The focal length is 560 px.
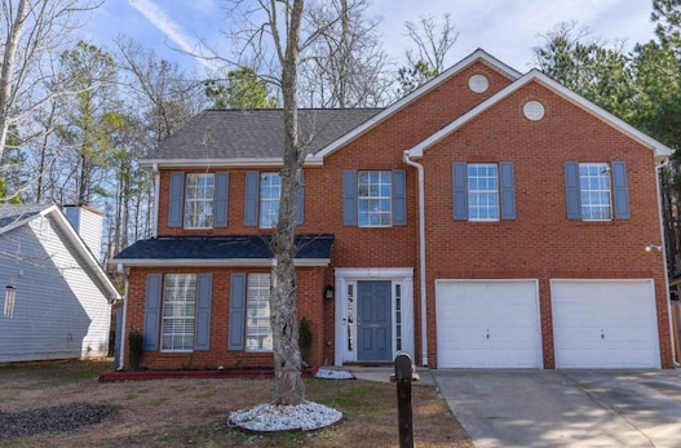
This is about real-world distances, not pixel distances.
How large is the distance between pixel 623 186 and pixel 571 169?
4.01 feet

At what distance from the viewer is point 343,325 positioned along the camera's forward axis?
13.1 metres

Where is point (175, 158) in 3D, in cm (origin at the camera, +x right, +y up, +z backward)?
(-414, 166, -1440)

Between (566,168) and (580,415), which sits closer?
(580,415)

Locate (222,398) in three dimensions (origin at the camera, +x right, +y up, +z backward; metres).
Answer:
(-1.92, -2.86, -9.31)

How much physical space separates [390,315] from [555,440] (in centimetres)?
653

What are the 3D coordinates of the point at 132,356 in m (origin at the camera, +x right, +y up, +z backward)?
(-4.59, -2.94, -12.66)

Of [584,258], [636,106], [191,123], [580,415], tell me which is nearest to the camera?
[580,415]

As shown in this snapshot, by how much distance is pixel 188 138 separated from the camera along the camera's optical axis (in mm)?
15475

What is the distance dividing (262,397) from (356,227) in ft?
17.6

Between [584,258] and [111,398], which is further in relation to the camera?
[584,258]

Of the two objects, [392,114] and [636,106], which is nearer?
[392,114]

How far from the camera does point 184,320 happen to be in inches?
515

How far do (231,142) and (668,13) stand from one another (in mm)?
20307

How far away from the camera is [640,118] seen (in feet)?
74.1

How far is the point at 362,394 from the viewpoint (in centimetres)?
936

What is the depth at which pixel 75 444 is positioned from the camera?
268 inches

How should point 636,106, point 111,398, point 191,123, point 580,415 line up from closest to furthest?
1. point 580,415
2. point 111,398
3. point 191,123
4. point 636,106

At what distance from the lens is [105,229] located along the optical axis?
31121 mm

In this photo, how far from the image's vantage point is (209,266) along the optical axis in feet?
43.0

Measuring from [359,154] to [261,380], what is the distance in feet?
19.3

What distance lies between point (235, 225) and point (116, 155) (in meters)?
12.8

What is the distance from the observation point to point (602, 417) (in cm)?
783
